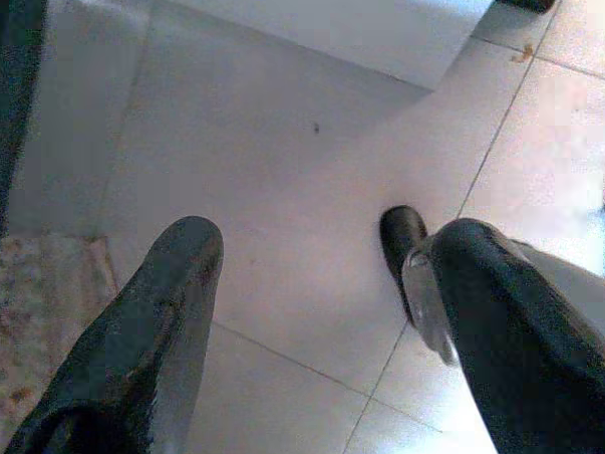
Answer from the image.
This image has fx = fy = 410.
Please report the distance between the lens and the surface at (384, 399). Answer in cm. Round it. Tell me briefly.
About 65 cm.
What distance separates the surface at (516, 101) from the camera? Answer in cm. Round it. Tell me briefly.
It's roughly 58 cm from the lens.
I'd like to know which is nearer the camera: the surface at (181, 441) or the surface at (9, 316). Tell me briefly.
That's the surface at (181, 441).
